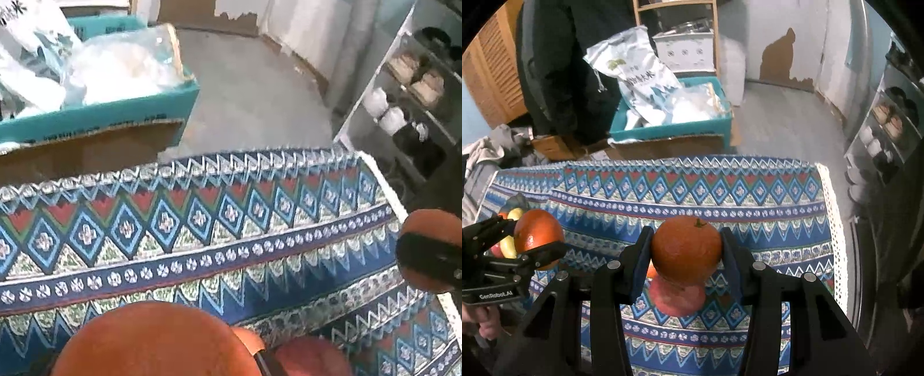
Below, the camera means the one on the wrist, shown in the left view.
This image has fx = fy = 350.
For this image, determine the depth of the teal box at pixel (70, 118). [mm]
405 millimetres.

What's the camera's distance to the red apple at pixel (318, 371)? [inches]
8.4 inches.

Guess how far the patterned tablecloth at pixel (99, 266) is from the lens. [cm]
26.2 centimetres.

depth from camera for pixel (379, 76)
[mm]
1085 millimetres.

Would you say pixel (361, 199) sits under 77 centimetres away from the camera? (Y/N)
Y.

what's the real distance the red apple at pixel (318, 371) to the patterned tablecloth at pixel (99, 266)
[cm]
19.0 centimetres.

